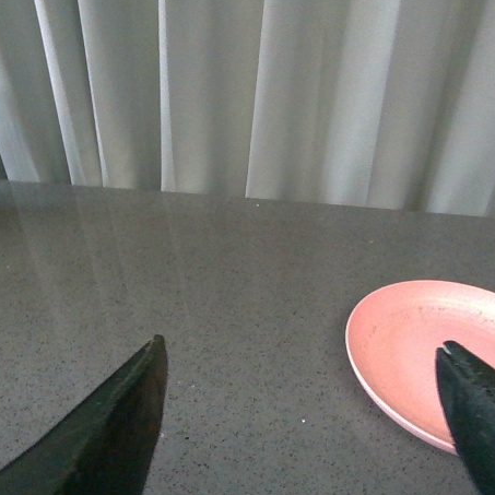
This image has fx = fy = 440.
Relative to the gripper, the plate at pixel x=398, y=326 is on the right.
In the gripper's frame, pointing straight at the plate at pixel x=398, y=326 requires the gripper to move down.
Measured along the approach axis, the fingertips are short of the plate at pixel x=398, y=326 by 12 inches.
